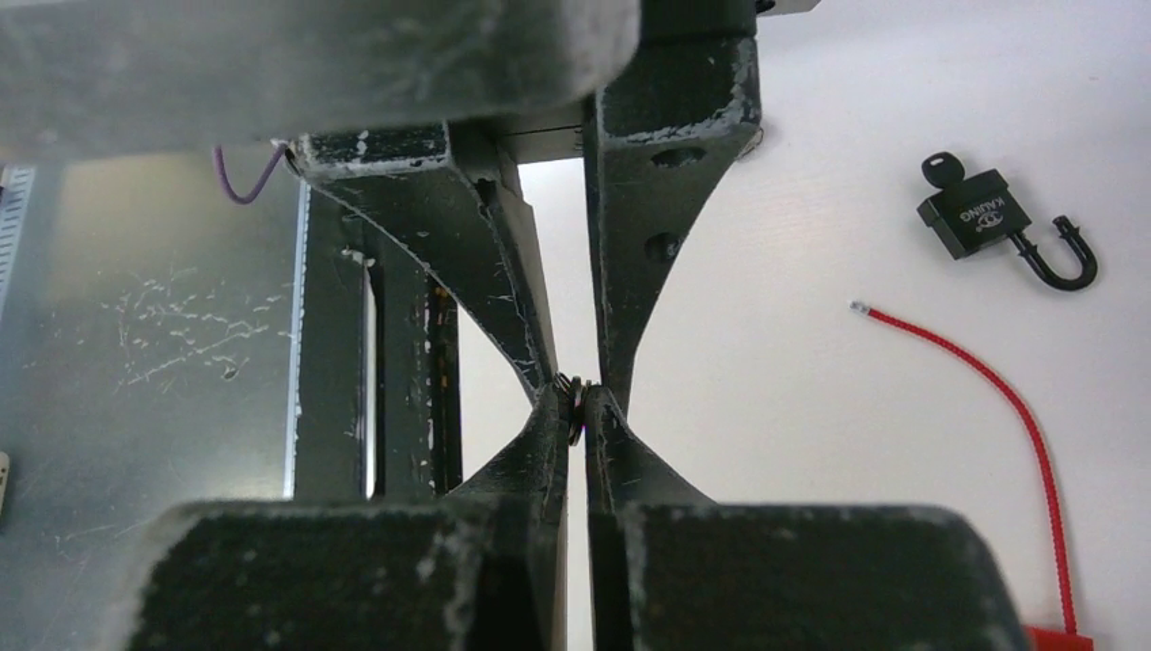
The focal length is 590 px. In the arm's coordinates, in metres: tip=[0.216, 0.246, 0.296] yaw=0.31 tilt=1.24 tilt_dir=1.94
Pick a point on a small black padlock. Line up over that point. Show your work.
Small black padlock: pixel (972, 213)
Spot straight below the gripper: (660, 487)
Offset right in the image ≈ 0.230 m
Offset up in the image ≈ 0.178 m
Image right, in the arm's axes = (cos(yaw), sin(yaw)) = (cos(0.31), sin(0.31)) = (0.952, 0.305)
Image up, in the arm's axes = (-sin(yaw), cos(yaw)) = (-0.305, 0.952)
Move = offset right × image right + offset up × image up = 0.230 × (0.952, 0.305) + 0.178 × (-0.305, 0.952) = (0.165, 0.240) m
New position = tip + move = (0.216, 0.246) + (0.165, 0.240) = (0.381, 0.486) m
Distance to move = √(0.165² + 0.240²) = 0.291 m
Lined up to begin with (within 0.02 m)? 0.291 ≥ 0.02, so no
